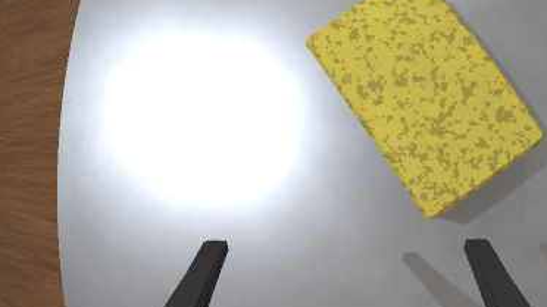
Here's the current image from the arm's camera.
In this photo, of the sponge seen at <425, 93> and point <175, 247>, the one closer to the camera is the sponge seen at <425, 93>.
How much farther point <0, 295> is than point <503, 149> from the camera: 125 centimetres.
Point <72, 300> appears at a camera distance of 28 centimetres.
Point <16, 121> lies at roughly 136 centimetres from the camera.
